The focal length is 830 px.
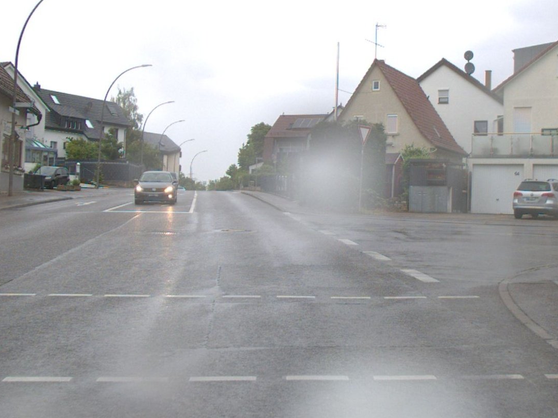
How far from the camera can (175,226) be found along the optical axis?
2298 cm

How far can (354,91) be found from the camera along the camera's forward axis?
62038 millimetres

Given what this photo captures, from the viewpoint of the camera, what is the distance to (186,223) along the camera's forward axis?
954 inches

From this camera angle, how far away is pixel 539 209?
31487 mm

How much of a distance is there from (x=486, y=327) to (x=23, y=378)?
4.49m

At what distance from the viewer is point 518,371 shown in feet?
21.7

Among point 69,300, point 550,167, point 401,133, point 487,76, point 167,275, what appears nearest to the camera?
point 69,300

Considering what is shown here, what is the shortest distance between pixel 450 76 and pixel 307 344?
66457 mm

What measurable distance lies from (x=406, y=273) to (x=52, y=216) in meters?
16.2

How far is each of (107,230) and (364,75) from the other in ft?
143

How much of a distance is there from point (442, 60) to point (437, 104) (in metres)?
3.68

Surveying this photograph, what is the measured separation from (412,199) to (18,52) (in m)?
19.4

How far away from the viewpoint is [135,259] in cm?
1438

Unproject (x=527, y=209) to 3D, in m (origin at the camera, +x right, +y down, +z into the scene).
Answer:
(9.56, 0.04, 31.57)

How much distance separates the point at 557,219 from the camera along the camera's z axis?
31.8 metres

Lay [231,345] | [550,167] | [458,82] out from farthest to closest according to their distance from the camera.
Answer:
[458,82]
[550,167]
[231,345]

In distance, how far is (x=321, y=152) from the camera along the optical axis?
37.6 m

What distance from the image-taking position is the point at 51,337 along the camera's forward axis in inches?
312

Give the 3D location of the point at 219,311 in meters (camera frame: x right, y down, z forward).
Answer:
(-0.66, 1.09, 9.40)

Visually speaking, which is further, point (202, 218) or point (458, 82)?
point (458, 82)

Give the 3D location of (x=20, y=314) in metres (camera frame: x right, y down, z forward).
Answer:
(-2.75, 1.07, 9.09)

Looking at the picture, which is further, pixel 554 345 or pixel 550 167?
pixel 550 167

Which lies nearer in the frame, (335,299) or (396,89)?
(335,299)
